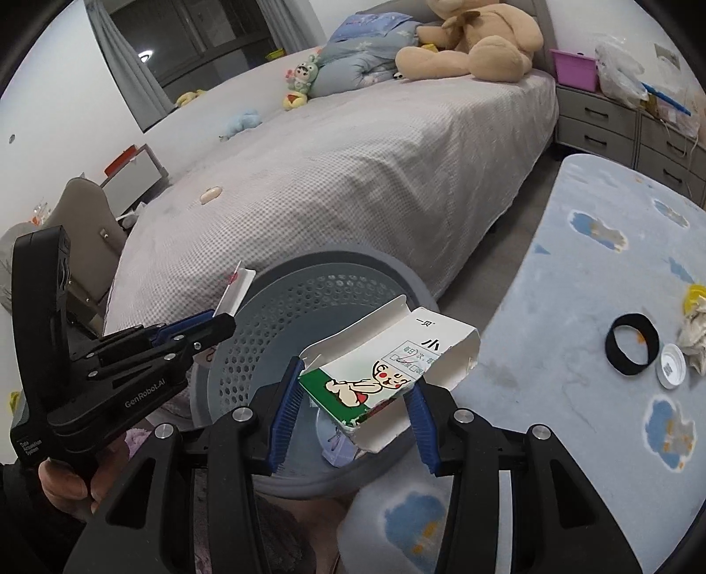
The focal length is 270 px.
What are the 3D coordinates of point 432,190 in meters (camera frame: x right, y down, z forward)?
(0.152, -0.204, 0.481)

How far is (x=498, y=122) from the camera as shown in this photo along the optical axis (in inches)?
21.16

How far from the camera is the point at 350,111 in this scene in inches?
24.46

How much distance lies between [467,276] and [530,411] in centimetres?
66.7

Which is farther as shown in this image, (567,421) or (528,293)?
(528,293)

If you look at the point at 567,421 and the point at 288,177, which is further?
the point at 288,177

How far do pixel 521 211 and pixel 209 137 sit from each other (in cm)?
171.5

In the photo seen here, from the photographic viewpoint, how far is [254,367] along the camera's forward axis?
0.343m

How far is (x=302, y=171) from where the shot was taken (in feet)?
1.262

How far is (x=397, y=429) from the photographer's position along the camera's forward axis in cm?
11.1

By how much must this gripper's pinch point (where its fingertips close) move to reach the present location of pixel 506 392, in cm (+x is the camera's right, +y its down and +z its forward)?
(11.0, 3.4, 3.7)

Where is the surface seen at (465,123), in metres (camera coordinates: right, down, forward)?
(0.246, -0.380, 0.473)

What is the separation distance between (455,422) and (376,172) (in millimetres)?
404

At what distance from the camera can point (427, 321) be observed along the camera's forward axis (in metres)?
0.123

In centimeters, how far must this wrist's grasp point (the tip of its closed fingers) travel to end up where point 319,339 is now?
27.7

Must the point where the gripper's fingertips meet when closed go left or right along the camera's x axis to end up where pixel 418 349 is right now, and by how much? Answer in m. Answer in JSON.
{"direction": "right", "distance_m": 0.026}

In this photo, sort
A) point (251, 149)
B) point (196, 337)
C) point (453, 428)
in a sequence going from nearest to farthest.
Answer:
point (453, 428) < point (196, 337) < point (251, 149)

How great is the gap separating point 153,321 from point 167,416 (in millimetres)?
180

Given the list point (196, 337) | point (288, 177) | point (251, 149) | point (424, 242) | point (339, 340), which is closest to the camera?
point (339, 340)

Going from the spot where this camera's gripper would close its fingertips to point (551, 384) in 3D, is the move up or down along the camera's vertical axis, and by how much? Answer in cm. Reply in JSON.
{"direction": "down", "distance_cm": 3.0}

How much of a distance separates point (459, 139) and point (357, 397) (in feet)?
1.869

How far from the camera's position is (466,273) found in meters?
0.774

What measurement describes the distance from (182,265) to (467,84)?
928 mm

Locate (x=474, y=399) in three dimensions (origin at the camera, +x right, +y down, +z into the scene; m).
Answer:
(0.087, 0.075, 0.173)

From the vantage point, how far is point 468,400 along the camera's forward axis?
0.570 feet

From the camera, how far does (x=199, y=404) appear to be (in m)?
0.229

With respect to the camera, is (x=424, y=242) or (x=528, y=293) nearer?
(x=528, y=293)
